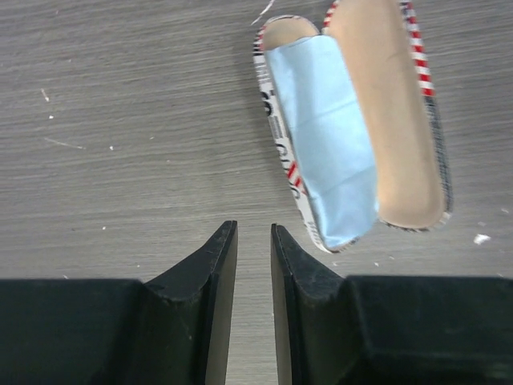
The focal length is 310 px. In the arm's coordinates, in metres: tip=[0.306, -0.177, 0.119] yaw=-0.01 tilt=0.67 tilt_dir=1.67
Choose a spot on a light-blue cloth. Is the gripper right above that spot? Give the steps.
Light-blue cloth: pixel (329, 134)
Going straight down, the gripper lands at: (264, 186)
Offset right in the picture ≈ 0.046 m
Offset up in the picture ≈ 0.043 m
Picture right, in the arm's axes = (cos(yaw), sin(yaw)) = (cos(-0.01), sin(-0.01)) = (1.000, -0.010)
Picture up, in the arm's axes = (-sin(yaw), cos(yaw)) = (0.010, 1.000)
Move = offset right · picture right + offset up · picture up = 0.046 · (1.000, -0.010) + 0.043 · (0.010, 1.000) = (0.046, 0.043) m
Target = tip + move = (0.306, -0.177) + (0.046, 0.043) = (0.352, -0.134) m
Distance to move = √(0.046² + 0.043²) = 0.063 m
Lined up (within 0.02 m)? 0.063 ≥ 0.02, so no
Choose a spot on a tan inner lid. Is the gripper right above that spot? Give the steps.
Tan inner lid: pixel (367, 30)
Going straight down, the gripper lands at: (264, 186)
Offset right in the picture ≈ 0.063 m
Offset up in the picture ≈ 0.107 m
Picture right, in the arm's axes = (cos(yaw), sin(yaw)) = (cos(-0.01), sin(-0.01)) = (1.000, -0.010)
Picture up, in the arm's axes = (-sin(yaw), cos(yaw)) = (0.010, 1.000)
Move = offset right · picture right + offset up · picture up = 0.063 · (1.000, -0.010) + 0.107 · (0.010, 1.000) = (0.064, 0.106) m
Target = tip + move = (0.306, -0.177) + (0.064, 0.106) = (0.370, -0.071) m
Distance to move = √(0.064² + 0.106²) = 0.124 m
Lined up (within 0.02 m)? 0.124 ≥ 0.02, so no
